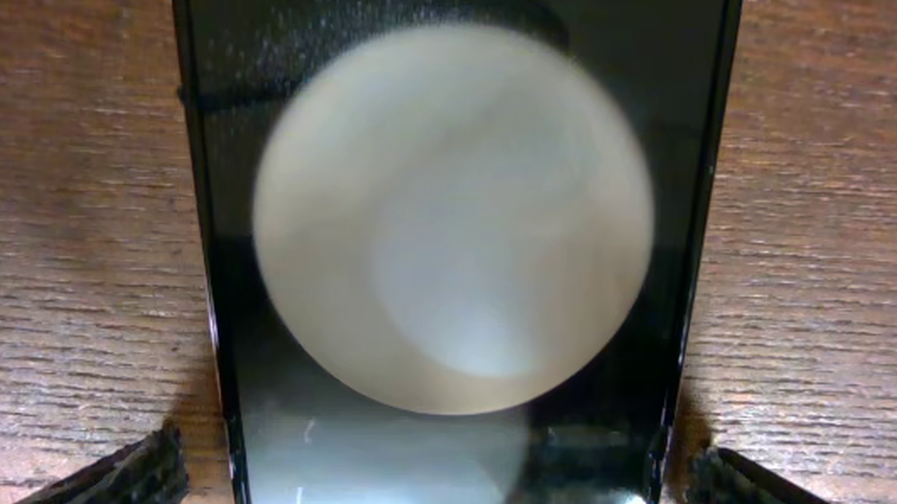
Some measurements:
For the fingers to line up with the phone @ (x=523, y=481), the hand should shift 0.014 m to the right.
